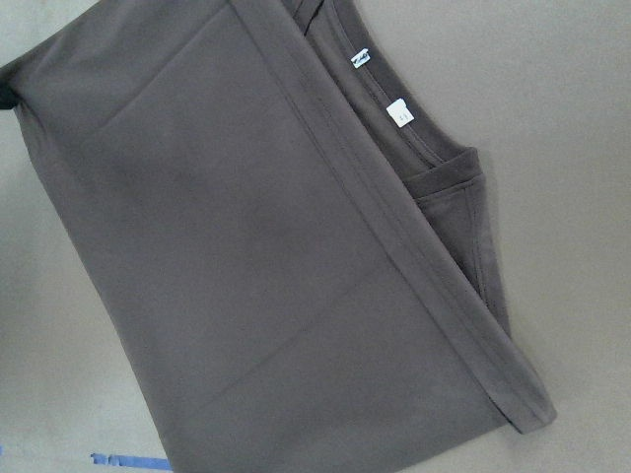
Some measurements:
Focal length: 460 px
Estimate the camera's range to the spot at x=169, y=88. Give it in centimetres. A rough figure will do. Format: JSON
Answer:
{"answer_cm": 41}
What's the depth of the spot at x=335, y=379 in this frame? Give it in centimetres. A rough figure will do. Format: JSON
Answer:
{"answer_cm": 34}
Estimate the real-world distance between the spot at x=335, y=379 and the spot at x=251, y=227. Give it in centimetres. A rough figure will do. Format: JSON
Answer:
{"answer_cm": 14}
Which of the spot at x=513, y=91 and the spot at x=315, y=368 is the camera farther from? Format: JSON
Answer:
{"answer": "spot at x=315, y=368"}
Give me the range from the camera to the spot at x=251, y=227. Give it in centimetres. A rough figure will do. Format: JSON
Answer:
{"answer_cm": 38}
So is the spot at x=453, y=89 further from the camera than 40 centimeters, would you say? Format: JSON
Answer:
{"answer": false}
Kindly provide the distance between the spot at x=453, y=89 and the spot at x=169, y=88. Give it in centimetres. A rough figure will do. Format: JSON
Answer:
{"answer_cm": 25}
